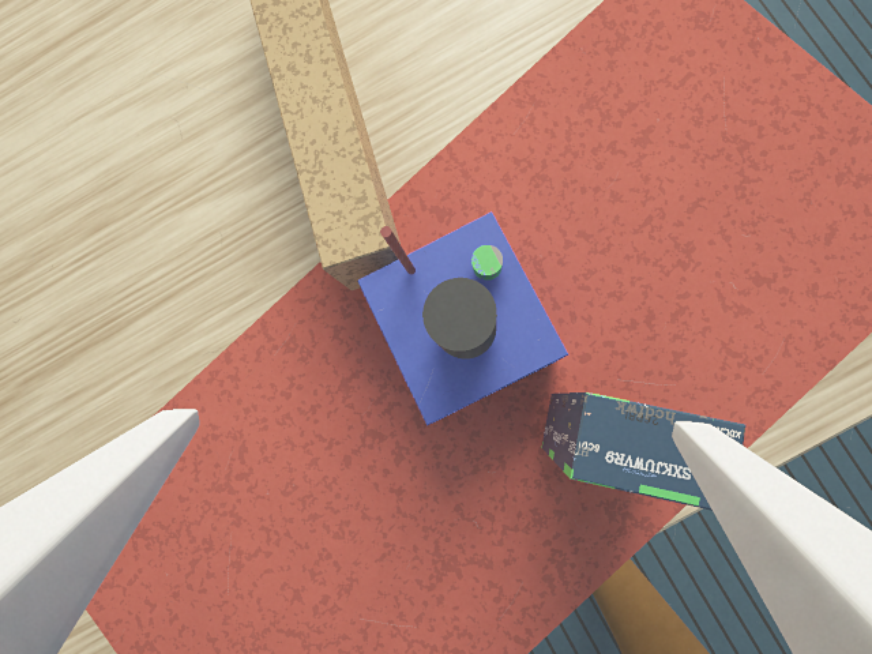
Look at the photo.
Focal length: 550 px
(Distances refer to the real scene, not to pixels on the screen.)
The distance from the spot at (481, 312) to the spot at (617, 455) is 7.7 cm.
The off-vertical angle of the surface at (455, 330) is 90 degrees.
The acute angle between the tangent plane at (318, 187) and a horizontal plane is 0 degrees.
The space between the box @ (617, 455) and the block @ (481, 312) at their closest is 1.5 cm.
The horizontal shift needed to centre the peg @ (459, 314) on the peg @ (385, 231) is 4.2 cm.
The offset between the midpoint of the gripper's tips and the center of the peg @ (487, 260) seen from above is 7.4 cm.
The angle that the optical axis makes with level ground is 81 degrees.
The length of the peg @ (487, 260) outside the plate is 1.2 cm.
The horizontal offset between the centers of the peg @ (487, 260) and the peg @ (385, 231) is 4.0 cm.
